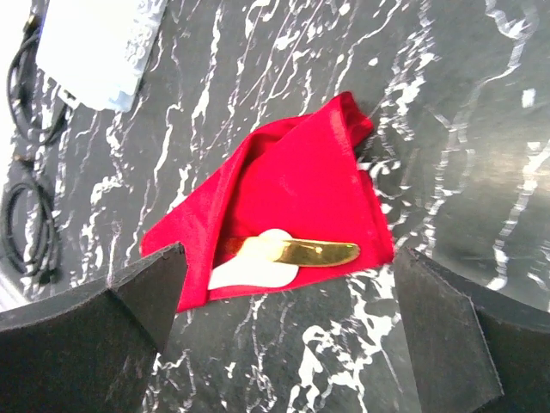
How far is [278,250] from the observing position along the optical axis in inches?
10.87

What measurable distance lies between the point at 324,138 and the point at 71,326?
0.606 ft

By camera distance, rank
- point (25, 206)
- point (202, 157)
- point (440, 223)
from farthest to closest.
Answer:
point (25, 206), point (202, 157), point (440, 223)

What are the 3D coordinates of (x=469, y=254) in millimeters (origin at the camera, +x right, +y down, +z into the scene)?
(121, 30, 221)

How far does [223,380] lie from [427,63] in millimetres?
311

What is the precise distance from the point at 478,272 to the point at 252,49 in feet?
0.817

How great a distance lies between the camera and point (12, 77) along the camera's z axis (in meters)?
0.565

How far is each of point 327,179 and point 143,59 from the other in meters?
0.267

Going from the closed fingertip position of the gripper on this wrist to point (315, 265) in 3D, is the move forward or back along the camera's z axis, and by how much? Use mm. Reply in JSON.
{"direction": "forward", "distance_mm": 109}

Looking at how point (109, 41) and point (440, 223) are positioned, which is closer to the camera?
point (440, 223)

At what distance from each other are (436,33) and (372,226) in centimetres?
13.2

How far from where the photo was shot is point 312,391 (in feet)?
0.944

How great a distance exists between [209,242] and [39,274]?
36.2 cm

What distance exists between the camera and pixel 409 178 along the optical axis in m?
0.243

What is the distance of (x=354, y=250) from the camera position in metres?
0.242

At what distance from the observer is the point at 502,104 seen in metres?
0.211

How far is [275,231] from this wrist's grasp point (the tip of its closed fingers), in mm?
133

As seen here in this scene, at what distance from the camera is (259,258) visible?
0.291 metres

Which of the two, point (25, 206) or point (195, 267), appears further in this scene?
point (25, 206)

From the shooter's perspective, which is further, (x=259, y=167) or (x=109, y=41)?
(x=109, y=41)

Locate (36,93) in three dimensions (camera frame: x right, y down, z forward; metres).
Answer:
(-0.330, -0.157, 0.545)

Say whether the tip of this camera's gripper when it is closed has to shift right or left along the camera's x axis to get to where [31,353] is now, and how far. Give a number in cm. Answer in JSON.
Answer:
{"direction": "left", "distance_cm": 4.8}

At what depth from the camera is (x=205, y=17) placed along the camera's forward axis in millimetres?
355

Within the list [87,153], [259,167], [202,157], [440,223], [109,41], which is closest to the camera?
[440,223]

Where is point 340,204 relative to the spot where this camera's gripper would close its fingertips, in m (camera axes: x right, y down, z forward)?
(0.039, -0.021, 0.094)

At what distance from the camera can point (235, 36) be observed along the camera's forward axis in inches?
13.08

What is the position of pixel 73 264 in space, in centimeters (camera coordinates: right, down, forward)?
(-25.5, 7.4, 49.3)
